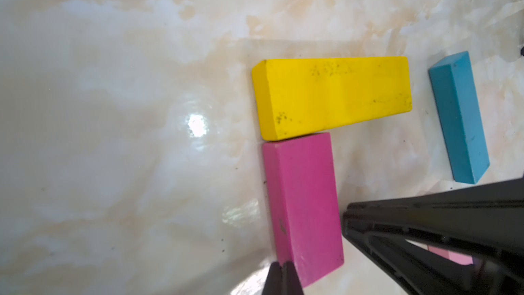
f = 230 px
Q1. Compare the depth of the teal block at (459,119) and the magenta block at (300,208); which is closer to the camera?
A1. magenta block

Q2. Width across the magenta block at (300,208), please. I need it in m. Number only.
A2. 0.03

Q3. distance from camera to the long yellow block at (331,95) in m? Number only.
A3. 0.10

